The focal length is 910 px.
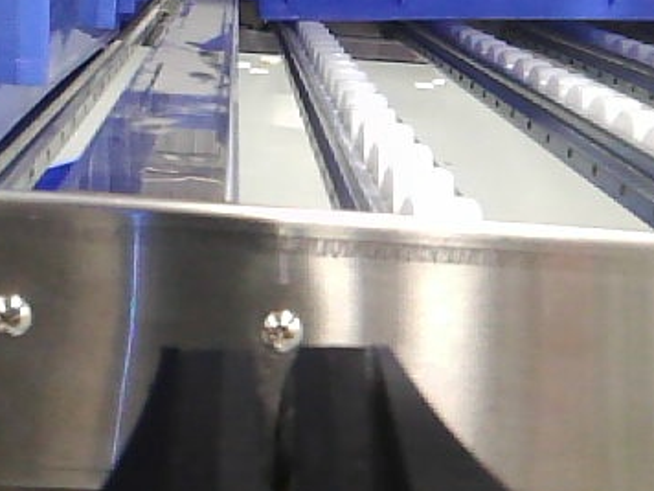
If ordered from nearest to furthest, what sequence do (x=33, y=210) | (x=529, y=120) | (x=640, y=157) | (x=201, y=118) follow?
(x=33, y=210) < (x=201, y=118) < (x=640, y=157) < (x=529, y=120)

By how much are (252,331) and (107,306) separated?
32mm

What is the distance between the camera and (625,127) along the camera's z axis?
0.51m

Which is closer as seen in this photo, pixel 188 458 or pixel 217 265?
pixel 188 458

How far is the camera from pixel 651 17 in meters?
0.85

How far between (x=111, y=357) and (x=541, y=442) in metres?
0.10

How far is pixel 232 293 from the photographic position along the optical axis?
199mm

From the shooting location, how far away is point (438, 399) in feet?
0.68

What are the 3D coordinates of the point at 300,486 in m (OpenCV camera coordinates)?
(-0.003, 0.022, 0.087)

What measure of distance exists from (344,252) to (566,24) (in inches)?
32.31

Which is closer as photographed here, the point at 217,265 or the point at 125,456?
the point at 125,456

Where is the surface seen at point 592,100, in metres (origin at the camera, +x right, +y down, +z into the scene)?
(0.160, -0.089, 0.559)

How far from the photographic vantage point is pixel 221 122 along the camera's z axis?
320 mm

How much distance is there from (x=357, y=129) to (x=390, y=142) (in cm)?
4.2

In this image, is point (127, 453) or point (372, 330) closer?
point (127, 453)

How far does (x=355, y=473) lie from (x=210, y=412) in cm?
1.6

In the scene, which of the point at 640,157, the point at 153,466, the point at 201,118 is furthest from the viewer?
the point at 640,157

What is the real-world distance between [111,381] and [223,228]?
0.04 metres

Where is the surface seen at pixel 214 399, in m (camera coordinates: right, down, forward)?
(-0.012, 0.016, 0.096)

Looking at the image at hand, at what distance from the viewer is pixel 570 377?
21.5cm

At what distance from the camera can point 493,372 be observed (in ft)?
0.69

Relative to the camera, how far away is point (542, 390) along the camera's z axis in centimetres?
21.4

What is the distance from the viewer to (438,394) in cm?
20.8
